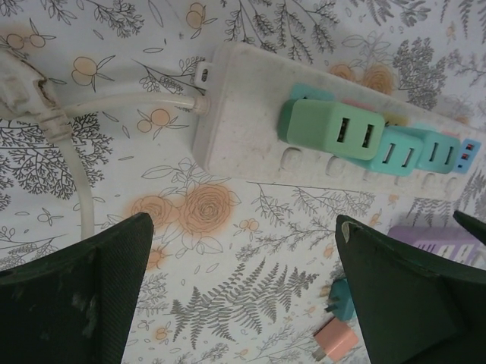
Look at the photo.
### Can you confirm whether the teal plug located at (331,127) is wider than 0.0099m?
yes

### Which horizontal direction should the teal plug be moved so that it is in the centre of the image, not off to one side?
left

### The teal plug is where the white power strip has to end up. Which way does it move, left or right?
right

